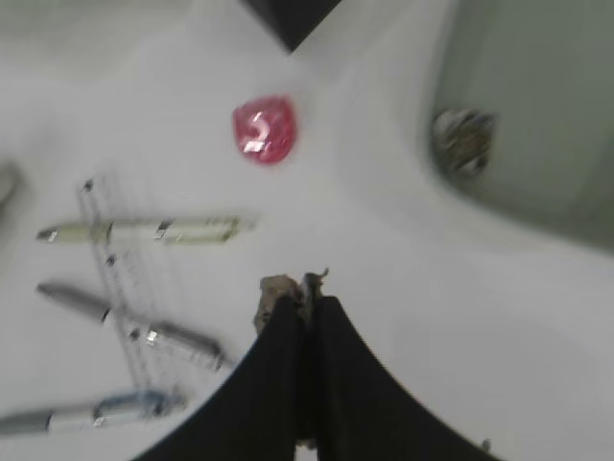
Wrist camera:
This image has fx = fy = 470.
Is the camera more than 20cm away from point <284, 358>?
nope

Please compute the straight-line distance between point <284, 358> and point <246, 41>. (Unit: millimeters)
272mm

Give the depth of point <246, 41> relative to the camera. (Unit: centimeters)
31.7cm

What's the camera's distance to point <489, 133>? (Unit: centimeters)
27.6cm

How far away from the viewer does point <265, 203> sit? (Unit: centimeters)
31.8cm

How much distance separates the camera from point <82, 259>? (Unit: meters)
0.332m

